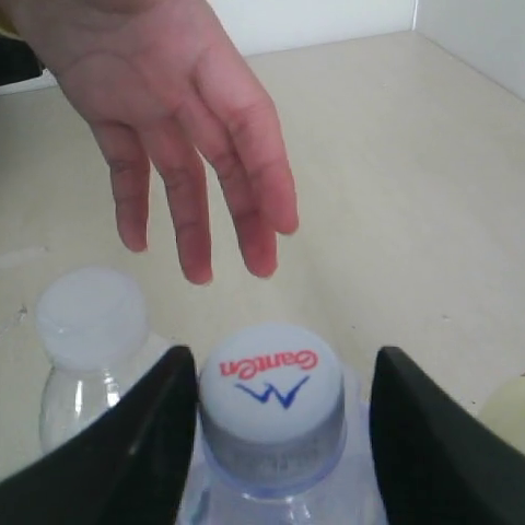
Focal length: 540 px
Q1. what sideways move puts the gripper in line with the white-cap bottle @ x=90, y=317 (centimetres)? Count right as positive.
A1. -6.0

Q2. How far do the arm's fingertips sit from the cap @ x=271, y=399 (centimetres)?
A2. 0.8

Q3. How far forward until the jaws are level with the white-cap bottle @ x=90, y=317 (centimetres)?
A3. 4.7

